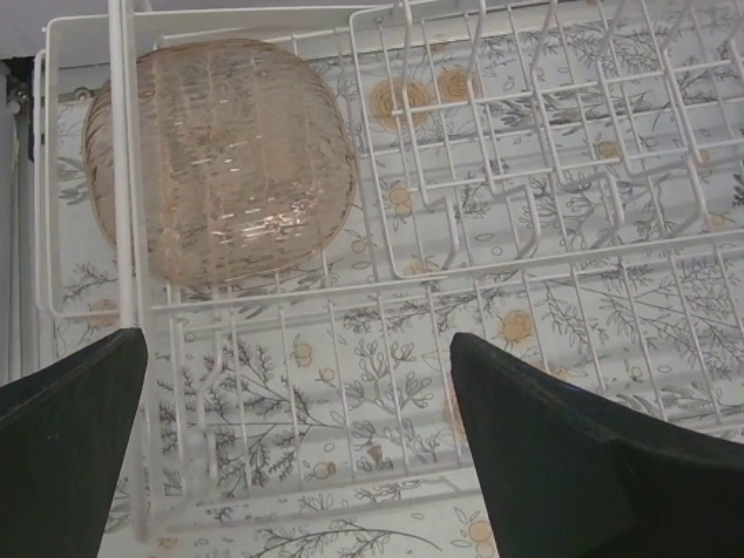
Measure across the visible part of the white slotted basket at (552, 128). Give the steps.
Actual size ≈ 30.7 cm
Edges: (394, 4), (394, 505)
Apparent size = 505 - 4 = 501 px
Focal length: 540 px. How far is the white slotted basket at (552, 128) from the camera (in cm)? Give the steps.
Depth = focal length * actual size / apparent size = 540 * 30.7 / 501 = 33.1 cm
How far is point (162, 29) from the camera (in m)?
0.30
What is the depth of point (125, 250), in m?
0.19
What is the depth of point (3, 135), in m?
0.39
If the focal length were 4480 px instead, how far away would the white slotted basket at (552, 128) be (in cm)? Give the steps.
Depth = focal length * actual size / apparent size = 4480 * 30.7 / 501 = 274.5 cm
